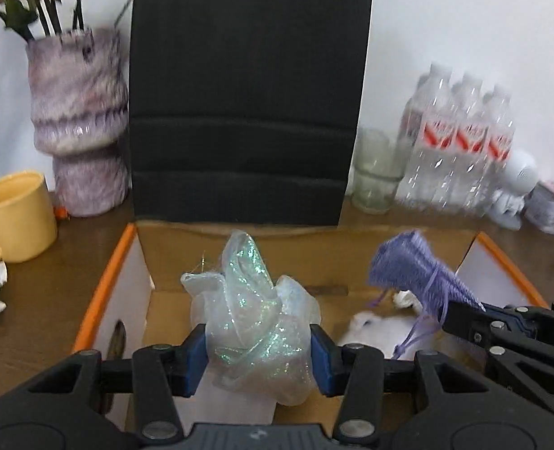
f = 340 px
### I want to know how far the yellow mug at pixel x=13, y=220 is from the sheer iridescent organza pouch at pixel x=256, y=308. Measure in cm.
30.9 centimetres

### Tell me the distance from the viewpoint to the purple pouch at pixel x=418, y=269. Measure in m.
0.176 metres

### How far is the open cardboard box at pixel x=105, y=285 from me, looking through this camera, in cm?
19.1 centimetres

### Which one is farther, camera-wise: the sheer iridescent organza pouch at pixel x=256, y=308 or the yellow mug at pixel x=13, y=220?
The yellow mug

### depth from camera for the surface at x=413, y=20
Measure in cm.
39.4 centimetres

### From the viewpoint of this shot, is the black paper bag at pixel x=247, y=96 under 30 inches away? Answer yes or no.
Yes

